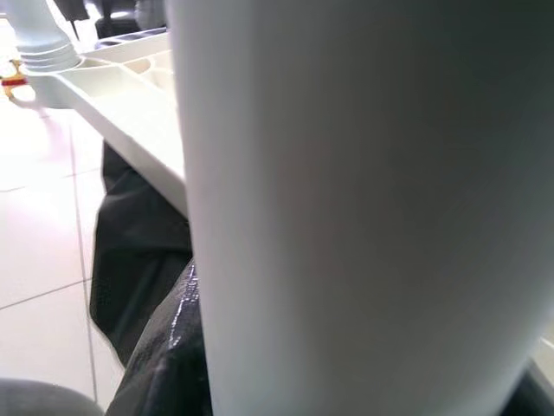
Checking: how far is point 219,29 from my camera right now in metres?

0.048

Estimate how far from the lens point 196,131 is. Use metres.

0.058

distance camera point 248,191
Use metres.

0.053

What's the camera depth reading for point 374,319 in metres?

0.055

